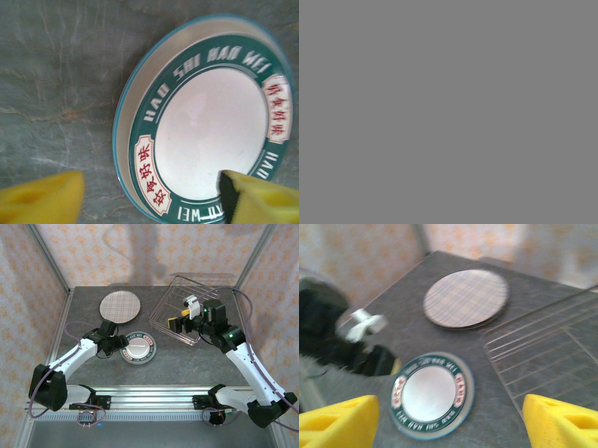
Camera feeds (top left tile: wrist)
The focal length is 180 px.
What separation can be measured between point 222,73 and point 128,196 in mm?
136

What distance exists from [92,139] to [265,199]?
125 mm

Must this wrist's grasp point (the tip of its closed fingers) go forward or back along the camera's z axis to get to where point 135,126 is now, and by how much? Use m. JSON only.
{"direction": "forward", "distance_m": 0.041}

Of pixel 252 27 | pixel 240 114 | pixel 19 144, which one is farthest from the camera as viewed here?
pixel 240 114

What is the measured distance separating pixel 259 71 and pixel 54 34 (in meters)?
0.180

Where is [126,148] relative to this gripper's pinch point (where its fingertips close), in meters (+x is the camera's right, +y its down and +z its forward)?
(-0.016, -0.007, 0.045)

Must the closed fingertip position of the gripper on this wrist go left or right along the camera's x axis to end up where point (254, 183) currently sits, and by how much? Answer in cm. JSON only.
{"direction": "right", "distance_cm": 4.2}

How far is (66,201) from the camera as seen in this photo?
0.079 m

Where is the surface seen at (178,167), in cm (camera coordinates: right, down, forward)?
(3.0, 5.3, 17.6)

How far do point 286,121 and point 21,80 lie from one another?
0.847ft

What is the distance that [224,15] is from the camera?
0.152 meters

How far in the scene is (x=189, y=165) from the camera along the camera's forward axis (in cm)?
18.1

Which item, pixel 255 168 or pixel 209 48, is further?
pixel 255 168

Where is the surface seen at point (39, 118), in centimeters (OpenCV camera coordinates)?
(-8.1, 0.4, 13.7)

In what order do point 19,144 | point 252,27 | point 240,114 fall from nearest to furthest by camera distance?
1. point 19,144
2. point 252,27
3. point 240,114

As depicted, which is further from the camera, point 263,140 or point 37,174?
point 263,140

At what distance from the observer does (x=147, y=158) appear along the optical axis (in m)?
0.151

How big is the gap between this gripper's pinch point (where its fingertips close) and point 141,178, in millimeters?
57

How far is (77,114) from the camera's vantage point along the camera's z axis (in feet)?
0.479

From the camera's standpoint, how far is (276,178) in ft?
0.857

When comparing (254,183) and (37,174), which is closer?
(254,183)

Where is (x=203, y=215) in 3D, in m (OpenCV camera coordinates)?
(0.057, 0.103, 0.183)

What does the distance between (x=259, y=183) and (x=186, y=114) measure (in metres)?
0.096

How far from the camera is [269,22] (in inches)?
7.66

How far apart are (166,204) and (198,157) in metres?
0.055

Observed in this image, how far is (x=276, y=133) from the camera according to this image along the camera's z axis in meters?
0.206

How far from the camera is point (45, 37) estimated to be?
127 millimetres
